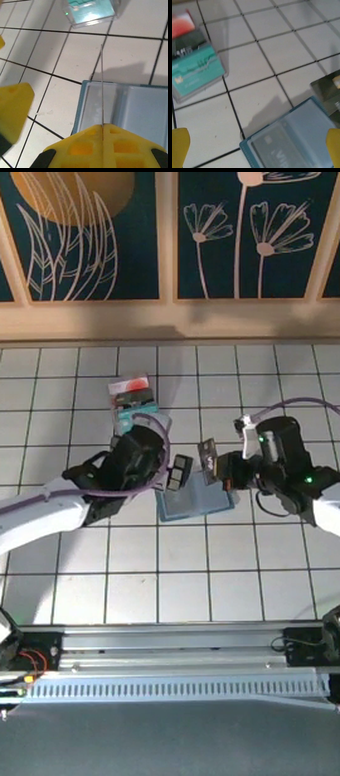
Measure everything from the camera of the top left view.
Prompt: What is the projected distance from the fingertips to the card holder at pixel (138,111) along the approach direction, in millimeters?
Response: 98 mm

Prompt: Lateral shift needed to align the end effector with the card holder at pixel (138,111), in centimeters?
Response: Right by 5.2 cm

